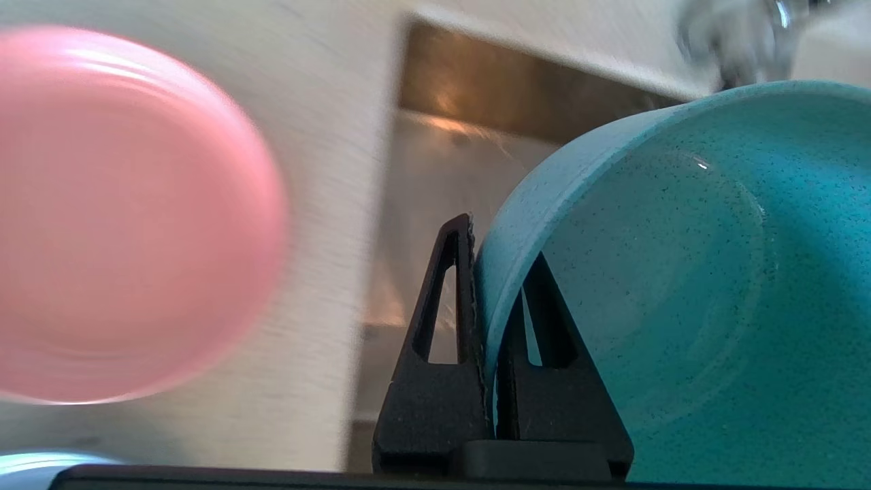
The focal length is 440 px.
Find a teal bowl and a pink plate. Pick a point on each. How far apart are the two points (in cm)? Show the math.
Teal bowl: pixel (680, 292), depth ≈ 15.9 cm
Pink plate: pixel (123, 217), depth ≈ 26.8 cm
Offset across the image ≈ 28.1 cm
Depth offset = 26.8 - 15.9 = 10.9 cm
Total distance = √(offset across the image² + depth offset²) = √(28.1² + 10.9²) = 30.1 cm
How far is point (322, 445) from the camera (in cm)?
31.1
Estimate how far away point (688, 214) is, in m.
0.15
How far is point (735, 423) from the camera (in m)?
0.15
